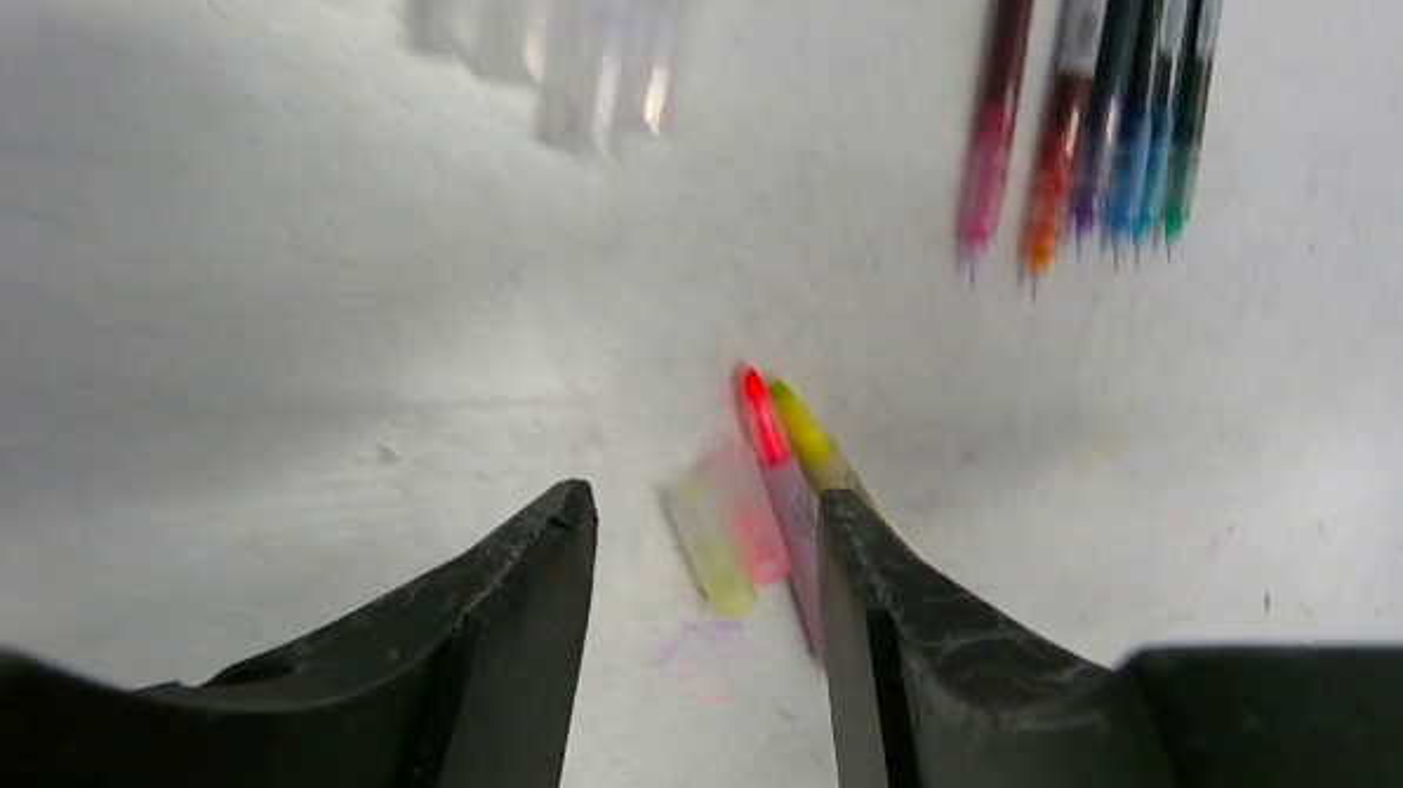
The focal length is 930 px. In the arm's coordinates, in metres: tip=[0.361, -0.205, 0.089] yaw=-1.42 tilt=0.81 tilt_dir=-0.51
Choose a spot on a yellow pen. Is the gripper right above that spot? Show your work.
Yellow pen: at (808, 448)
Spot straight below the gripper: (538, 403)
Gap right in the picture ≈ 0.069 m
Gap up in the picture ≈ -0.021 m
Picture right, in the arm's axes = (cos(yaw), sin(yaw)) = (cos(-1.42), sin(-1.42)) = (0.150, -0.989)
Picture up, in the arm's axes = (-sin(yaw), cos(yaw)) = (0.989, 0.150)
Move = gap right × picture right + gap up × picture up = 0.069 × (0.150, -0.989) + (-0.021) × (0.989, 0.150) = (-0.010, -0.071) m
Goal = tip + move = (0.361, -0.205) + (-0.010, -0.071) = (0.351, -0.276) m
Length of the move = √((-0.010)² + (-0.071)²) = 0.072 m
Lined up (within 0.02 m)? 0.072 ≥ 0.02, so no
